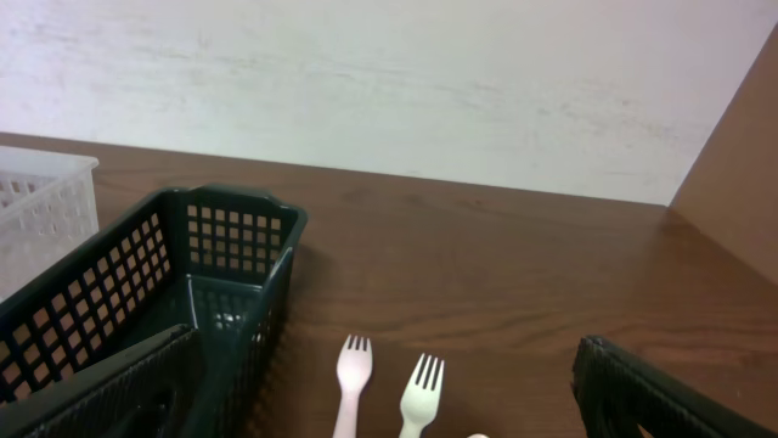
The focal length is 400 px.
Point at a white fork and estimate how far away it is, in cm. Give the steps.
Position in the image: (419, 400)
Opposite edges: (403, 394), (438, 401)
Apparent size = sqrt((438 - 403)^2 + (401 - 394)^2) = 36 px
True size ≈ 2.5 cm
Depth = focal length * true size / apparent size = 400 * 2.5 / 36 = 27.8 cm
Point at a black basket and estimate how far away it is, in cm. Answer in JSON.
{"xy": [187, 263], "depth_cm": 34.7}
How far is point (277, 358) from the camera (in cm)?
29.7
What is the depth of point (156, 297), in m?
0.319
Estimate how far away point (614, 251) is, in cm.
51.3
